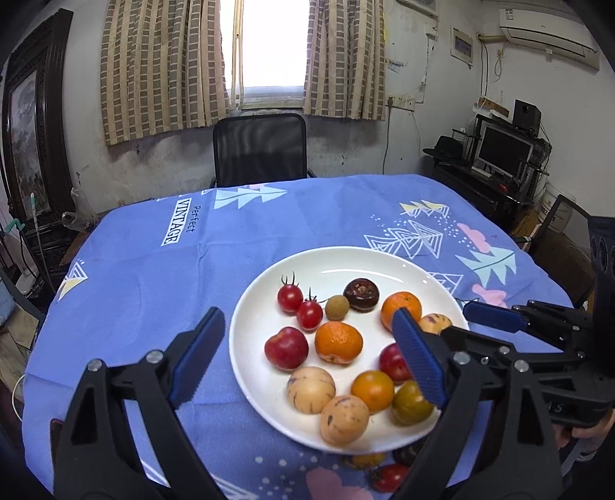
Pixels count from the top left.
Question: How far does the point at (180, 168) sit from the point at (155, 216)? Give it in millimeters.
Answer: Somewhere around 841 mm.

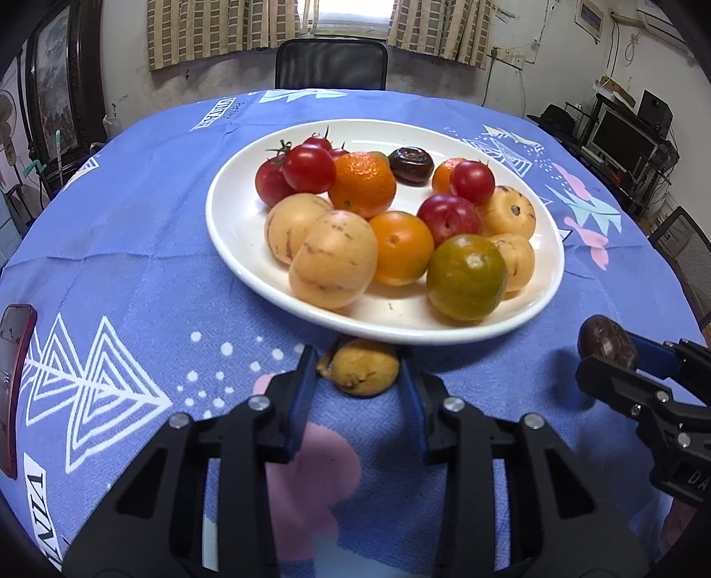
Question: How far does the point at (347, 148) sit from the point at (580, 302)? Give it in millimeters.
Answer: Somewhere around 249 mm.

